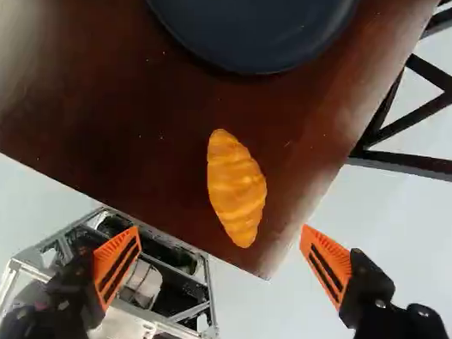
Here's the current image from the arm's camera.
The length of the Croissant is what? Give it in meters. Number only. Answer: 0.131
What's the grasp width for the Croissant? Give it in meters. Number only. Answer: 0.066
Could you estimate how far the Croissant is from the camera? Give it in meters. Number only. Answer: 0.221
